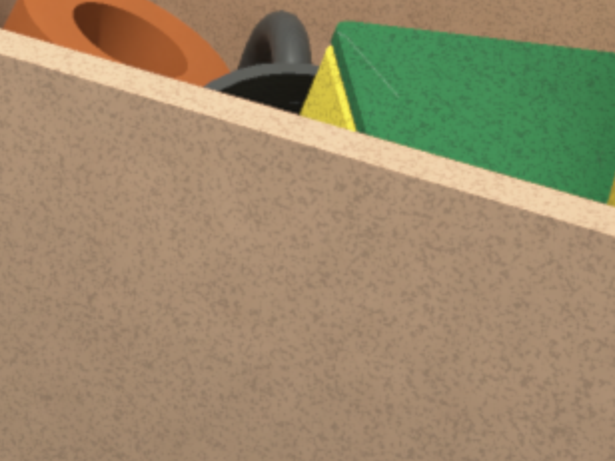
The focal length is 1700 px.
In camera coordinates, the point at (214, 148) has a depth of 293 mm.
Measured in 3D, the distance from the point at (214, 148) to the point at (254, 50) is 154 mm.
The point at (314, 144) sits 284 mm from the camera.
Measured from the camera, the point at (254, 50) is 443 mm away.
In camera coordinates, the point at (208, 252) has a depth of 304 mm.
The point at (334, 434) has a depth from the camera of 310 mm.
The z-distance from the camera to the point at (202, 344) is 315 mm.
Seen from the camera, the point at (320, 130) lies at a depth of 289 mm.
